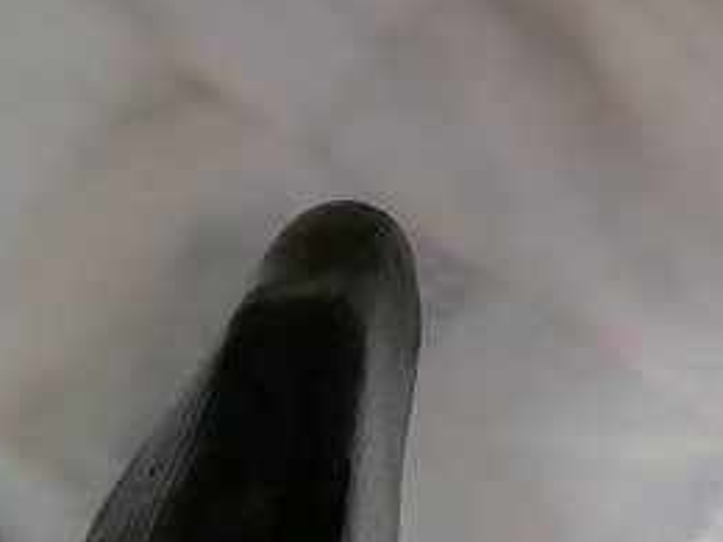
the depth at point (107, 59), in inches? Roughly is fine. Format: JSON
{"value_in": 31}
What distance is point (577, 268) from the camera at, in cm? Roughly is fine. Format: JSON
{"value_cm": 68}
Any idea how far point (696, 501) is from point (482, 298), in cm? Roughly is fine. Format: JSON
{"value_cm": 17}
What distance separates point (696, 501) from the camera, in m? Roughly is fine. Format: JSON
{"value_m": 0.64}
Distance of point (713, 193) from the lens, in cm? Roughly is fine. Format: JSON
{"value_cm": 68}
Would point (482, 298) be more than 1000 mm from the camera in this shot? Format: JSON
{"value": false}
